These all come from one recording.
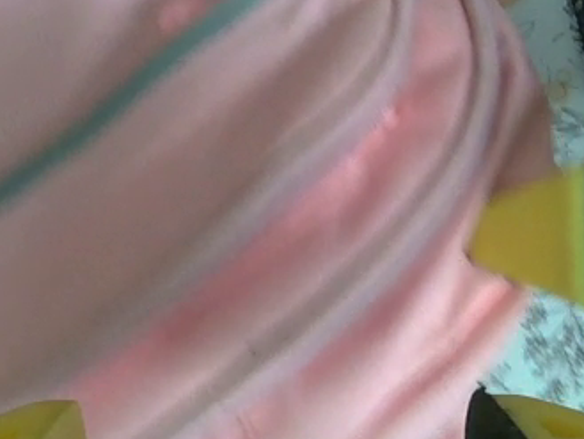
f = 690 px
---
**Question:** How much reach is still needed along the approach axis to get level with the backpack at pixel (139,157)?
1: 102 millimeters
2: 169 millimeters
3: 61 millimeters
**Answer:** 1

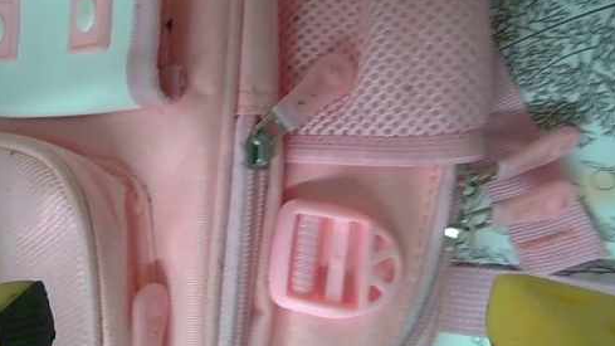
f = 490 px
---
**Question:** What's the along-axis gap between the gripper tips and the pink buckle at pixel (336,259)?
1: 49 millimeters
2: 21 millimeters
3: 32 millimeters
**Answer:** 1

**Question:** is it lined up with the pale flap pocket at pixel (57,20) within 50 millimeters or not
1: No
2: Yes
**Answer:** 1

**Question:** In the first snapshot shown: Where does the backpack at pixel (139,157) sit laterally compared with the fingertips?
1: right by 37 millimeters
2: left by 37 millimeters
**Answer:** 2

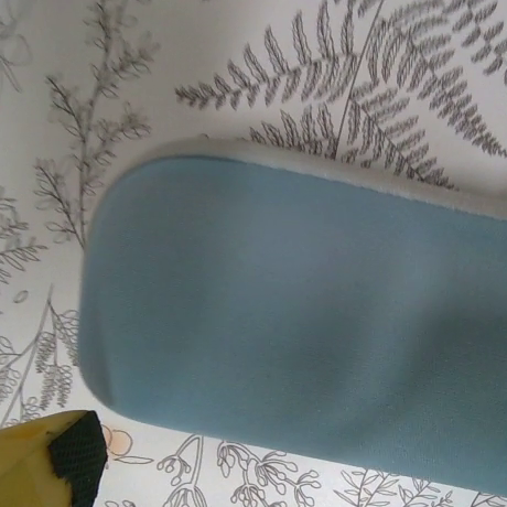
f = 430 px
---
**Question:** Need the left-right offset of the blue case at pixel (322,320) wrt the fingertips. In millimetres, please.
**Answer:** right by 4 millimeters

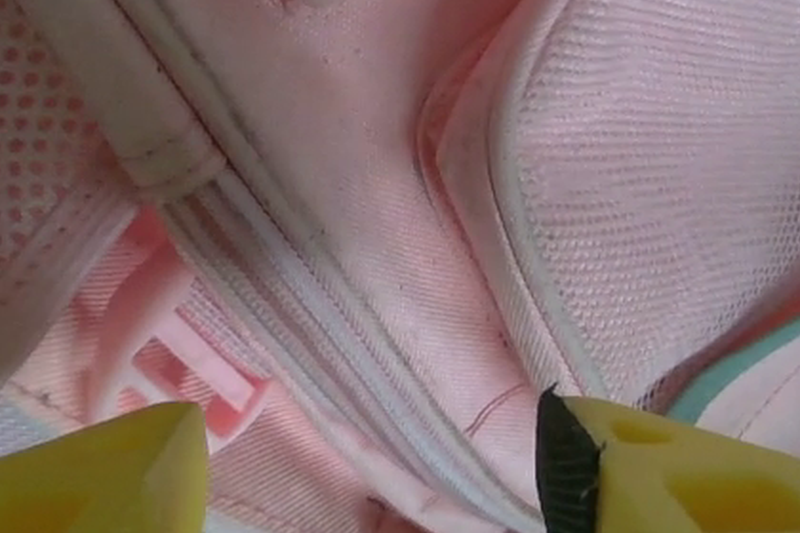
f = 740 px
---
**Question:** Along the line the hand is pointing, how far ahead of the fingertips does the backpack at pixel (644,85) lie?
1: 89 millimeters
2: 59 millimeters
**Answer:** 2

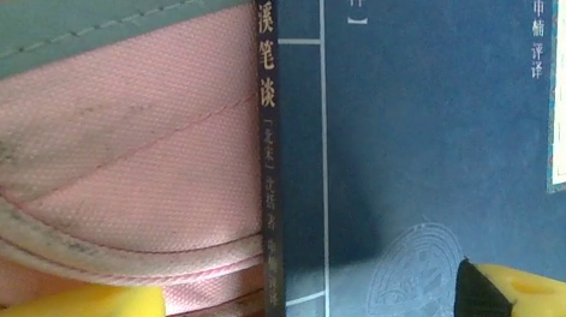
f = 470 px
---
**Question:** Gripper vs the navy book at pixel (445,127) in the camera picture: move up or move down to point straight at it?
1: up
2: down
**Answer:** 1

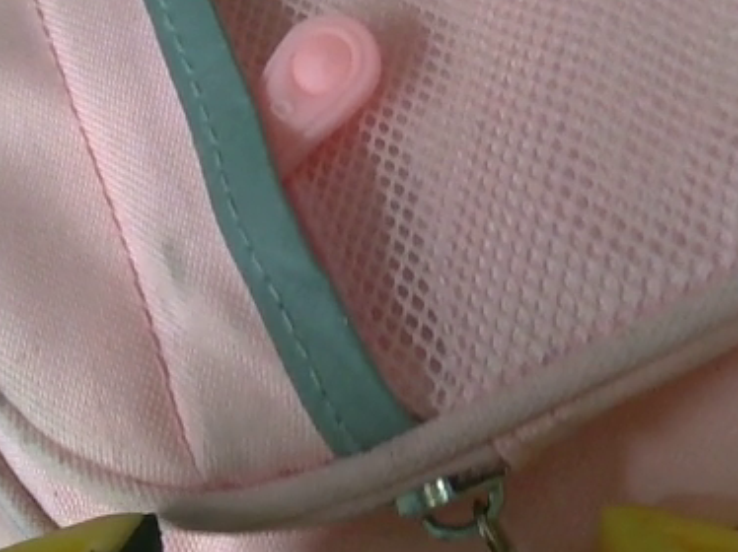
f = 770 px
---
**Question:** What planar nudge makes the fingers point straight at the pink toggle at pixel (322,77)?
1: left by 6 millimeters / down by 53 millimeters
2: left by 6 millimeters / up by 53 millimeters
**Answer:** 2

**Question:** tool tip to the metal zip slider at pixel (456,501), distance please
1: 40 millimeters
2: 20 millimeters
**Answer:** 2

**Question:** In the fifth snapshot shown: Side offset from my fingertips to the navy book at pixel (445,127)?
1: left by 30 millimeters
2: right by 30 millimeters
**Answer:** 2

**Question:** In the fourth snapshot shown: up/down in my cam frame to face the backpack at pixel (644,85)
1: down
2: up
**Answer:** 2

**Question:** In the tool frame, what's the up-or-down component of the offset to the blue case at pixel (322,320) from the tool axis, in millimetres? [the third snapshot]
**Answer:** up by 8 millimeters

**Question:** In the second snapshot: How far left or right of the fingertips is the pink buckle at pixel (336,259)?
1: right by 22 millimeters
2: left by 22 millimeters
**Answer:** 1

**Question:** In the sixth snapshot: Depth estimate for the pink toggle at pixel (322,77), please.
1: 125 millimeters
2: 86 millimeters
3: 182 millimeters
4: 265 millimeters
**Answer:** 2

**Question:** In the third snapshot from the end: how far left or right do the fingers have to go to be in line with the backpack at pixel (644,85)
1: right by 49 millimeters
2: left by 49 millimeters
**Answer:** 1

